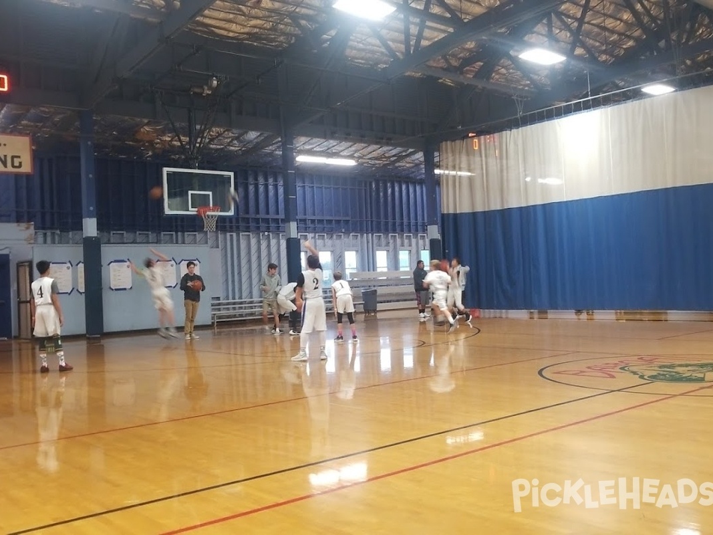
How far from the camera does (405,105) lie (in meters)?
23.2

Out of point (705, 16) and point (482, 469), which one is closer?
point (482, 469)

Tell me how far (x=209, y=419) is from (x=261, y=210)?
960 inches

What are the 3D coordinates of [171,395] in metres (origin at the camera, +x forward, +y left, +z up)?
(8.41, 2.40, -1.66)

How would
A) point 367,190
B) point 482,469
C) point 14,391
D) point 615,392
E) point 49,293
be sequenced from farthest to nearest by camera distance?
point 367,190 → point 49,293 → point 14,391 → point 615,392 → point 482,469

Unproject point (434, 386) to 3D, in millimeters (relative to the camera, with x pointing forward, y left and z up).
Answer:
(8190, -974, -1499)

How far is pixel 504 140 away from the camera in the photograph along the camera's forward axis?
21.2 m

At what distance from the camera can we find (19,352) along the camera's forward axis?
15.6m

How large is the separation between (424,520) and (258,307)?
23078 millimetres

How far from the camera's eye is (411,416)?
21.3 feet

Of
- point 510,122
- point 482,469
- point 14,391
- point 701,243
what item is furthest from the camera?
point 510,122

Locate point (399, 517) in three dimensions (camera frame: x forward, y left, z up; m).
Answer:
(3.73, -0.25, -1.43)

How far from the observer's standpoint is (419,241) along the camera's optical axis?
36.6 metres

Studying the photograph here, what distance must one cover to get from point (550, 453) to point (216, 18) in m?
14.7

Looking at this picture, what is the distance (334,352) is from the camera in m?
12.6

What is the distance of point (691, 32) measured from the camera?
1740cm

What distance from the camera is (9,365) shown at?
41.9ft

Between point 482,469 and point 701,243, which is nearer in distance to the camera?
point 482,469

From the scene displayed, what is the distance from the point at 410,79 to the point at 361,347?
13.0 metres

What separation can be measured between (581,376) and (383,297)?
20.6 meters

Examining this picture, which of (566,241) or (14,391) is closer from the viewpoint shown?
(14,391)

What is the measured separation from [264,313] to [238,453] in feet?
44.6

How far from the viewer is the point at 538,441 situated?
5257mm
